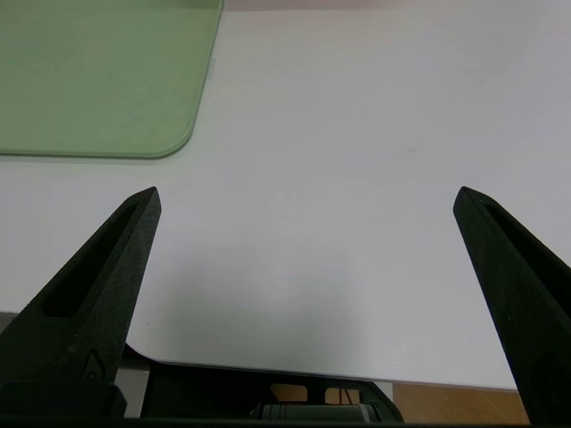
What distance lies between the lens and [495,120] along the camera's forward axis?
1.163 feet

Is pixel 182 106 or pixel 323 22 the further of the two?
pixel 323 22

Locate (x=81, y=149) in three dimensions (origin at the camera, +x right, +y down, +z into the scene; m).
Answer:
(-0.189, -0.060, 0.351)

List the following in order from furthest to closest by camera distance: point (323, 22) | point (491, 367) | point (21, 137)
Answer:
point (323, 22)
point (21, 137)
point (491, 367)

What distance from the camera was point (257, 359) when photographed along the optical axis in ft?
0.852

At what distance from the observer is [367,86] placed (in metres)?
0.380

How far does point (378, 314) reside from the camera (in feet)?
0.894

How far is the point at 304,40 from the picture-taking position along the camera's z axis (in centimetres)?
41.7

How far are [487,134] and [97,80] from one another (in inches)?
15.11

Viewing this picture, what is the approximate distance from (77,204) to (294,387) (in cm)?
23.2

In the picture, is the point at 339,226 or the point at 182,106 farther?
the point at 182,106

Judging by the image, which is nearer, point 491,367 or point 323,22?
point 491,367

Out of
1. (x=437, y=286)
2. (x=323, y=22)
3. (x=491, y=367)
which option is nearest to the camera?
(x=491, y=367)

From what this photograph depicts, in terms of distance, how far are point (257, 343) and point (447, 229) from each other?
6.63 inches

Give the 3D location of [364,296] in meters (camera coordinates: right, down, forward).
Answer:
(0.057, 0.060, 0.279)

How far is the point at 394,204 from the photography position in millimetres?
315

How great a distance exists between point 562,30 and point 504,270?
448 millimetres

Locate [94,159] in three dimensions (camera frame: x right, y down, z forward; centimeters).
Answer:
(-17.5, -5.0, 34.6)

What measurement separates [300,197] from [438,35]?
248mm

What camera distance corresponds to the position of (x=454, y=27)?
419 mm

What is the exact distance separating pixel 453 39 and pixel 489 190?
0.619 ft

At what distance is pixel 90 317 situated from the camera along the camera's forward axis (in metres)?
0.072

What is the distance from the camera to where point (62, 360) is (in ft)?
0.205
